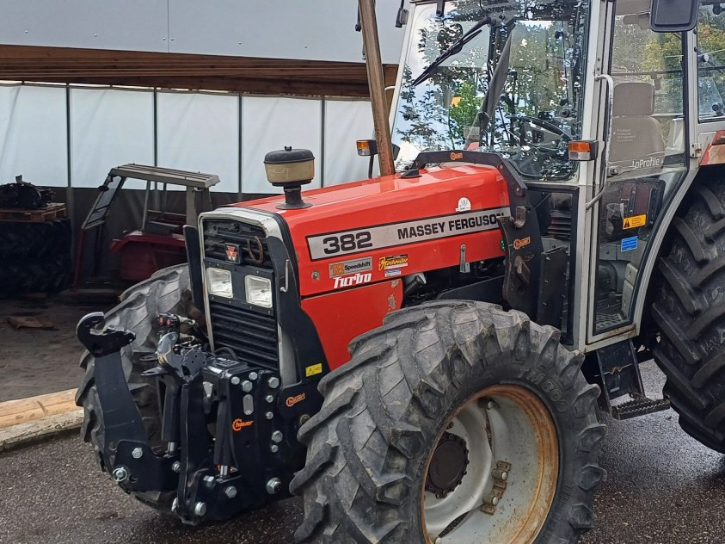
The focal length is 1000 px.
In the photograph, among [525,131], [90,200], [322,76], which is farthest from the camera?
[90,200]

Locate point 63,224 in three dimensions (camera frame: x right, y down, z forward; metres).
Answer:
(-4.04, -0.65, 14.35)

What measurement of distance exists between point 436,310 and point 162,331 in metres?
1.39

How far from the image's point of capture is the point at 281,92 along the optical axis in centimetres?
1460

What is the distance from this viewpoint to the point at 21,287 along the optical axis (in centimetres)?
1396

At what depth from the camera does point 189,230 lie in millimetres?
4340

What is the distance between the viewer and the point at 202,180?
12547 mm

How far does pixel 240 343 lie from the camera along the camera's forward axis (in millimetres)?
4061

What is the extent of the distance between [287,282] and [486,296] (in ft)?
3.26

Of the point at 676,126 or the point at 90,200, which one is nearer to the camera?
the point at 676,126

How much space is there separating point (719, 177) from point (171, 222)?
9.48 meters

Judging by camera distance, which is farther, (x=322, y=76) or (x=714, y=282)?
(x=322, y=76)

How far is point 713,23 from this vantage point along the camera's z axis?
16.6 feet

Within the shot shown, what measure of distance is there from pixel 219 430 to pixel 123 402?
0.47 metres

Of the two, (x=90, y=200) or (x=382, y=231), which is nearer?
(x=382, y=231)

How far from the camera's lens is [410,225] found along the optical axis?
13.3ft

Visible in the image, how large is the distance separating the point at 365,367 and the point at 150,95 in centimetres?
1404

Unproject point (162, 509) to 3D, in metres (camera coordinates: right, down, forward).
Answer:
(-0.77, 0.93, 4.07)

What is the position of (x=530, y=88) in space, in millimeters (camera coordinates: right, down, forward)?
(755, -828, 4469)

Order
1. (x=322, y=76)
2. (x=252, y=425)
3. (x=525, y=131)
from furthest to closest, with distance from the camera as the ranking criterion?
(x=322, y=76) > (x=525, y=131) > (x=252, y=425)

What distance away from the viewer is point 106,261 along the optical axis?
14555 millimetres

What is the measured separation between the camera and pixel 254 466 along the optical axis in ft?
12.4

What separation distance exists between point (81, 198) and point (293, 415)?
13.4m
